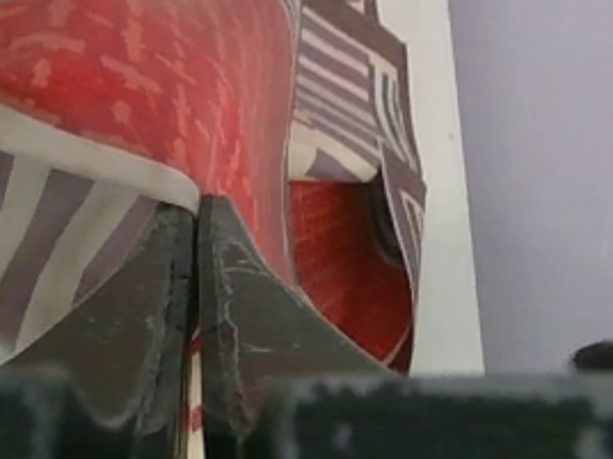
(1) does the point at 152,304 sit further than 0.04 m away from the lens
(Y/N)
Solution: Y.
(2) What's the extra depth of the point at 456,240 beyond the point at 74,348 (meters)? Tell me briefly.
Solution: Around 0.699 m, I think.
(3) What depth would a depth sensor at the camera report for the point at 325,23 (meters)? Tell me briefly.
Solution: Maybe 0.559 m.
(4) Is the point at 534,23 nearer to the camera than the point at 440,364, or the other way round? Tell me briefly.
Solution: The point at 440,364, it seems.
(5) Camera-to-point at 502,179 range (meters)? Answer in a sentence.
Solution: I'd say 0.873 m.
